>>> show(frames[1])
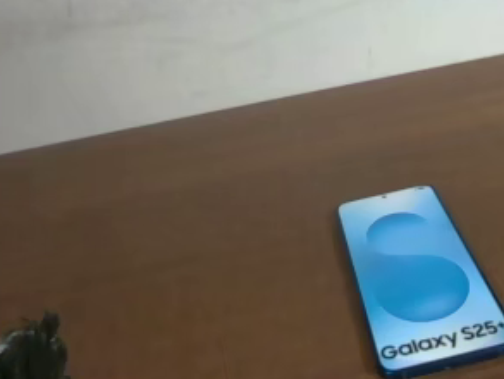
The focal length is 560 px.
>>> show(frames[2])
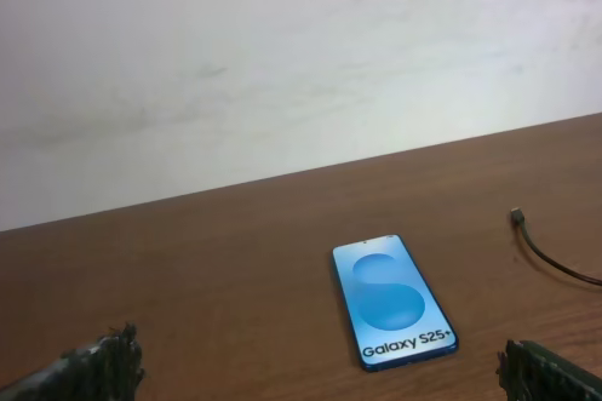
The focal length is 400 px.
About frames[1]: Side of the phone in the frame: right.
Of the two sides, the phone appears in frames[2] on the right.
